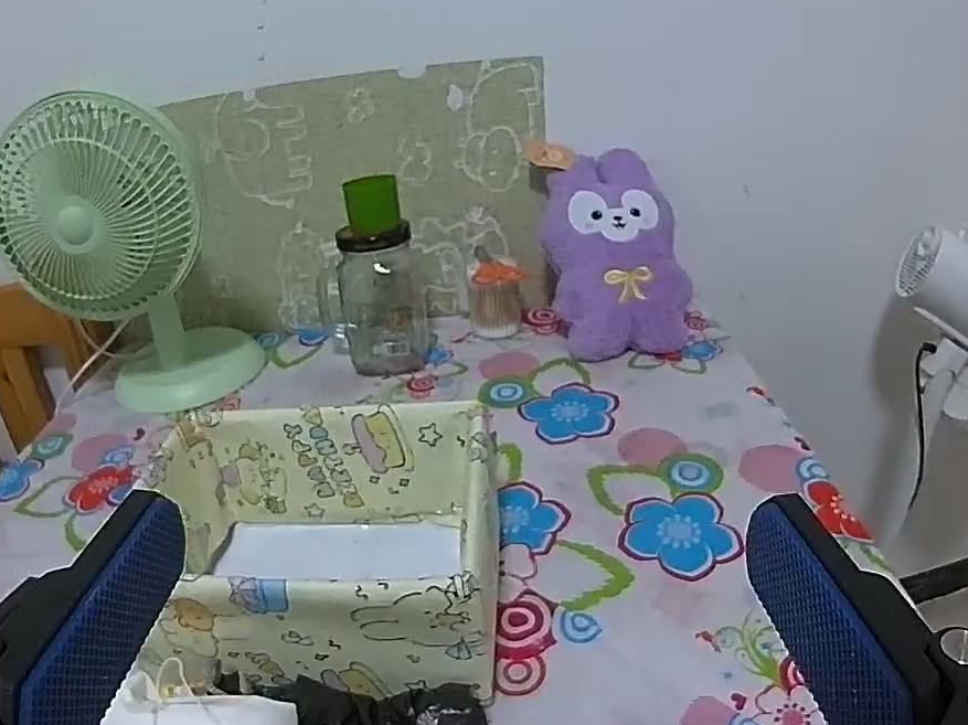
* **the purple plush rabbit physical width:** 12.0 cm.
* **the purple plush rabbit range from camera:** 65.7 cm.
